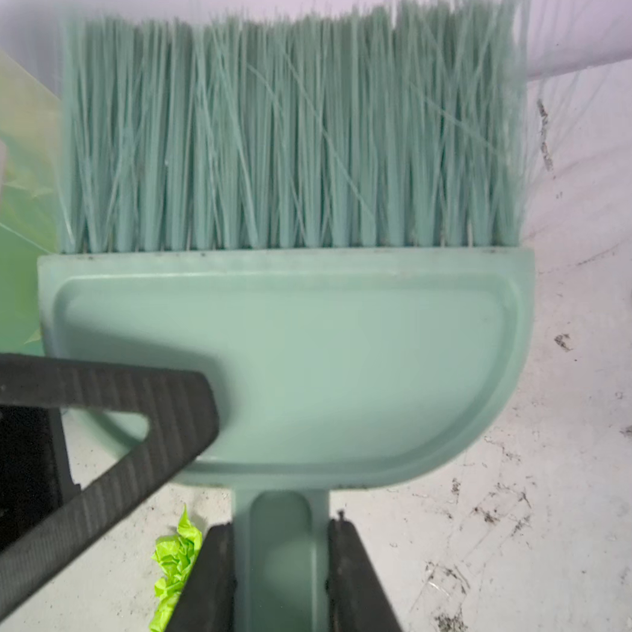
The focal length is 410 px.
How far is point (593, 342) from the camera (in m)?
0.244
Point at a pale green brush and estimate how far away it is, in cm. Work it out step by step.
Pixel: (294, 182)
Edge pixels: (45, 342), (529, 331)
Size in the image = √((529 - 45)² + (342 - 331)²) = 484 px
Physical size ≈ 11.7 cm
Depth = focal length · physical size / size in the image = 410 · 11.7 / 484 = 9.9 cm
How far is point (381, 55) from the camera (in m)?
0.096
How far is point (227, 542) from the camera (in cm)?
8.6
